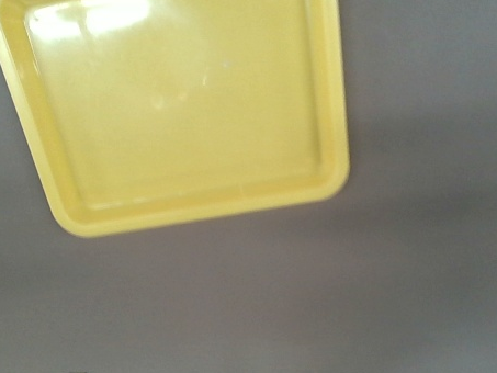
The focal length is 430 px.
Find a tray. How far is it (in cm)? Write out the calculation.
Position in the image: (176, 90)
Edge pixels: (15, 105), (342, 81)
Span in pixels = √((342 - 15)² + (105 - 81)²) = 328 px
True span ≈ 33.5 cm
Depth = focal length × true span / span in pixels = 430 × 33.5 / 328 = 43.9 cm
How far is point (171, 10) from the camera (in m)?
0.426
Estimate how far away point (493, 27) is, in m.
0.443
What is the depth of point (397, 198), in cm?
50.9
